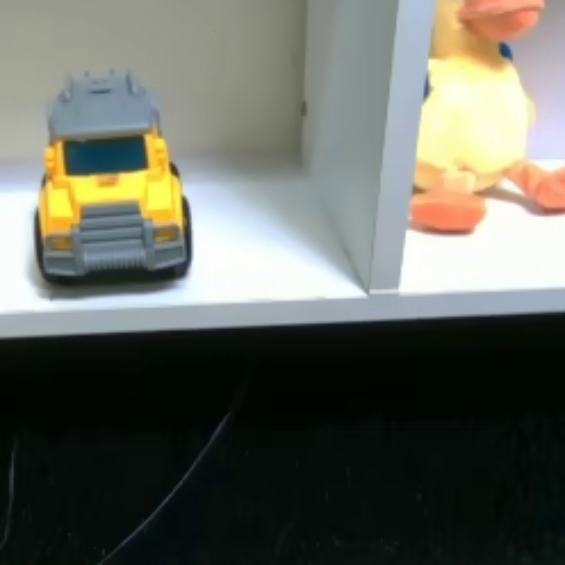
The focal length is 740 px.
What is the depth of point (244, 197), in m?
0.382
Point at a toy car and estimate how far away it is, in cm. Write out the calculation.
Location: (115, 224)
Edges: (45, 181), (179, 173)
Apparent size = sqrt((179 - 45)**2 + (181 - 173)**2) = 134 px
True size ~ 5.2 cm
Depth = focal length * true size / apparent size = 740 * 5.2 / 134 = 28.7 cm
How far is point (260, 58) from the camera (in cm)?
41.8
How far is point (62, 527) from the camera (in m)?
0.324
